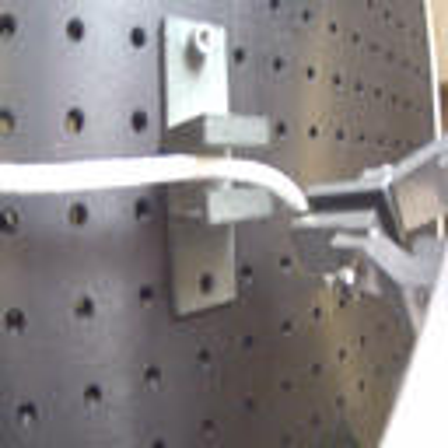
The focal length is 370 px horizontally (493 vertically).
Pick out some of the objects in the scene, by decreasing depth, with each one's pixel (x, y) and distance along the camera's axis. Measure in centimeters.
metal bolt: [201, 36]; 14.1 cm
metal bracket: [201, 218]; 12.2 cm

